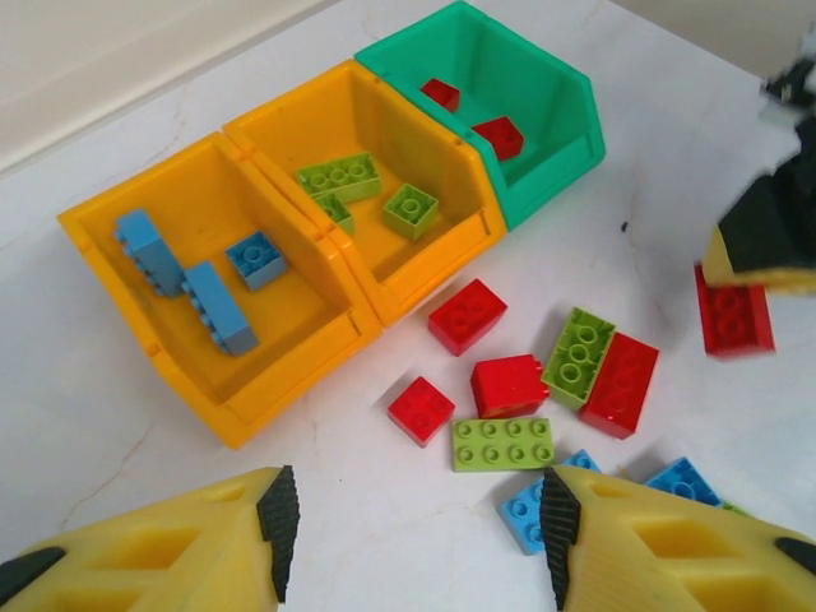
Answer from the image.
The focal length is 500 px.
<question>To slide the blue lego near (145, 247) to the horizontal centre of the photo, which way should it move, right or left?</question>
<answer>right</answer>
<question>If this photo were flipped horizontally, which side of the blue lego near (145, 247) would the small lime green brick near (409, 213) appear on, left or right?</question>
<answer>left</answer>
